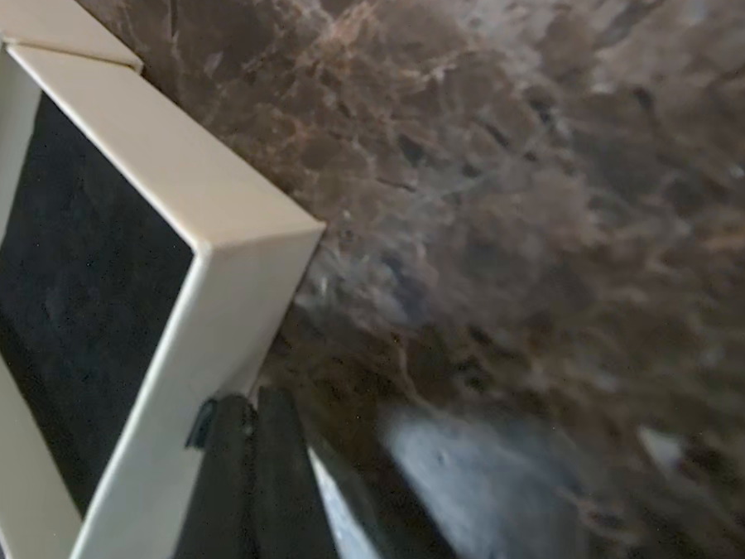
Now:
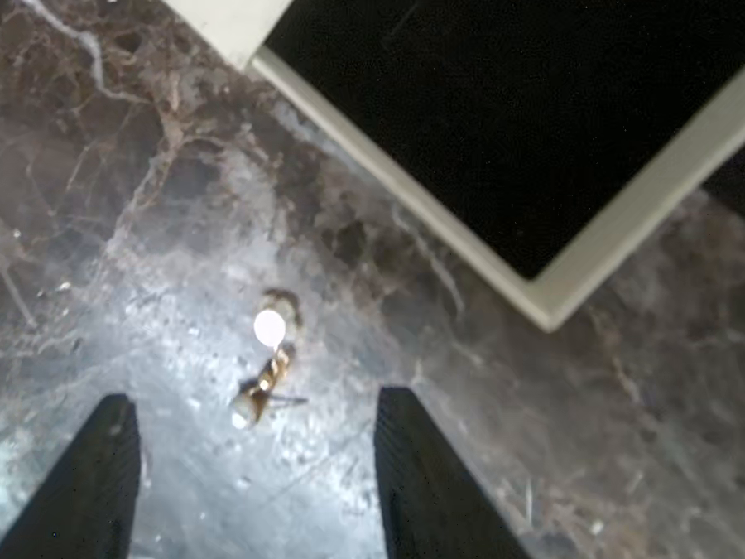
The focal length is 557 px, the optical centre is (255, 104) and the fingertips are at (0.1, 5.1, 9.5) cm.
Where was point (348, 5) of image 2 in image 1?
[7, 285]
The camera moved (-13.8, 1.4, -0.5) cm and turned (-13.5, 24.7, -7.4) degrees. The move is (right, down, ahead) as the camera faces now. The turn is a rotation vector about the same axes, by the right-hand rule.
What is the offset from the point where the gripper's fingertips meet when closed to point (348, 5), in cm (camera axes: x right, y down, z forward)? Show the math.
In image 1: (7, 285)
Lens distortion: small
With the camera's turn undone = (7, 285) rotated by (13.5, -24.7, 7.4) degrees = (-375, 124)
Parallax in x = -375 − 348 = -723 px
Pixels from centre = -375 − 255 = -630 px
Depth = (focal length × move right − pixels from centre × move ahead) / parallax = (557 × (-13.8) − (-630) × (-0.5)) / (-723) = (-7686.6 − 315) / (-723) = -8001.6 / (-723) = 11.1 cm
Right of the camera ≈ 1.8 cm
Down from the camera ≈ -1.8 cm
From the fingertips = (right, down, depth) − fingertips = (1.8, -1.8, 11.1) − (0.1, 5.1, 9.5) = (1.7, -6.9, 1.6) cm
Is that point where the fingertips would close? no
